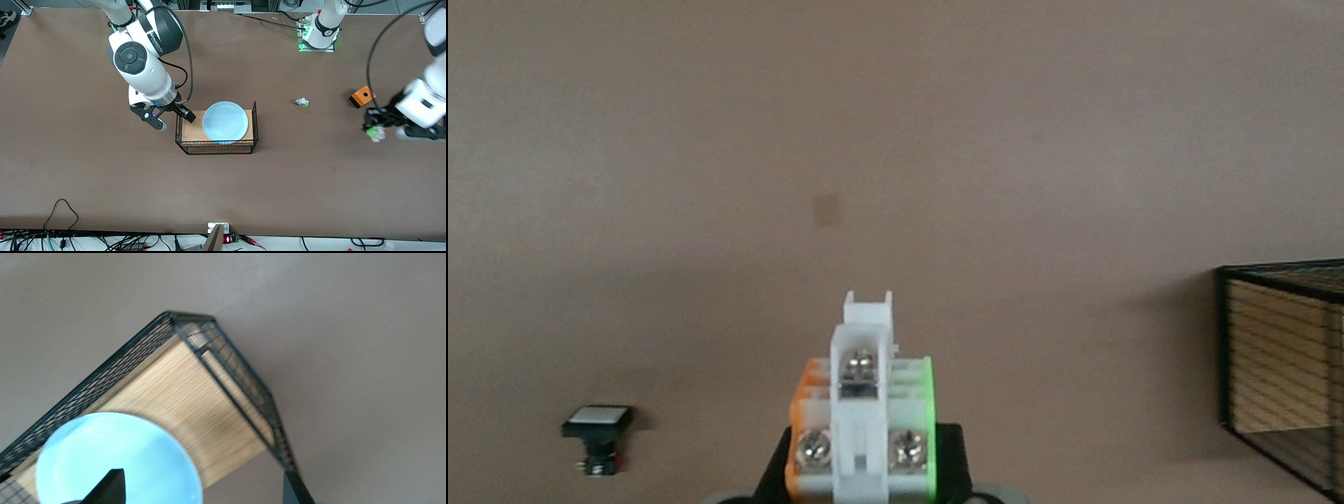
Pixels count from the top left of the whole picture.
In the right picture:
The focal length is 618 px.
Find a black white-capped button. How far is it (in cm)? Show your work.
Position in the image: (599, 425)
Endpoints: (597, 406), (597, 476)
Span in the image = 476 - 406 = 70 px
Real span: about 6.4 cm
Distance = focal length * real span / span in the image = 618 * 6.4 / 70 = 56.5 cm
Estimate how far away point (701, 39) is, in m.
0.557
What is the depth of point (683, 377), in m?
0.573
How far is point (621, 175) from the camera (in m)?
0.561
